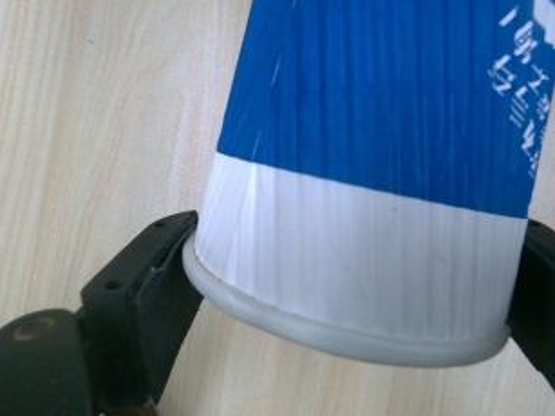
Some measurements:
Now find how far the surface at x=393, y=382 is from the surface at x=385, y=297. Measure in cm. 15.2 cm
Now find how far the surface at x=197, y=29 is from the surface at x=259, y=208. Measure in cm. 16.2 cm
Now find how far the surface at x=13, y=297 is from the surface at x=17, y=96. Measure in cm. 9.8 cm
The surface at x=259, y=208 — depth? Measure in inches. 2.4 in
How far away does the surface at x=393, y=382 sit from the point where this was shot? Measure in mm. 188 mm
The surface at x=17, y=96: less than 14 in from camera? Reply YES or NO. YES
